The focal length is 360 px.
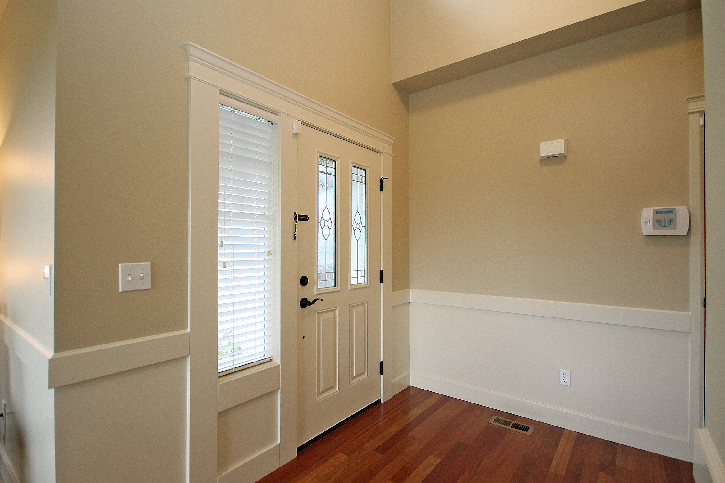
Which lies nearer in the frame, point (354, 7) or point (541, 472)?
point (541, 472)

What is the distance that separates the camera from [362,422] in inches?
108

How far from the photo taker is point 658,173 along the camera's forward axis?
238 centimetres

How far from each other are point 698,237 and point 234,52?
2.96 metres

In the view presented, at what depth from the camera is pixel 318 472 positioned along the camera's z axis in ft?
7.06

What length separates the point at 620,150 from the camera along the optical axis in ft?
8.21

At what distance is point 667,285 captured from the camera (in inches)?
92.4

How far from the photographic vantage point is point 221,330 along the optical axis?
193 centimetres

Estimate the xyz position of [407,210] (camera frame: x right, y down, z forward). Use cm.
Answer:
(44, -30, 348)

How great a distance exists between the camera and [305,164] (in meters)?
2.42

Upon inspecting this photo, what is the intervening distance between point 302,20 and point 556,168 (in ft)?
6.88

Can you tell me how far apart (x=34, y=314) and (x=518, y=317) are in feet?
9.83

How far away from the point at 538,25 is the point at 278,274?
2.50 metres

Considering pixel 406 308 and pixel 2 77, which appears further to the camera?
pixel 406 308

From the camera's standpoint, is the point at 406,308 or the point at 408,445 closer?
the point at 408,445

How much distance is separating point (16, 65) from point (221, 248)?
1.41 metres

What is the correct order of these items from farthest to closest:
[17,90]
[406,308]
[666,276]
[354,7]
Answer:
[406,308] → [354,7] → [666,276] → [17,90]

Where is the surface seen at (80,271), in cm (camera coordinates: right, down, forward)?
(-112, 12, 143)

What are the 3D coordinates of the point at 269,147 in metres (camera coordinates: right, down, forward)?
(-0.57, -0.58, 2.22)

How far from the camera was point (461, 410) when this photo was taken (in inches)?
115

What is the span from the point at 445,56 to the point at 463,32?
214 millimetres

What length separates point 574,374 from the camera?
2.65 m

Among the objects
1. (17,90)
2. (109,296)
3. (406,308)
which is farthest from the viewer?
(406,308)
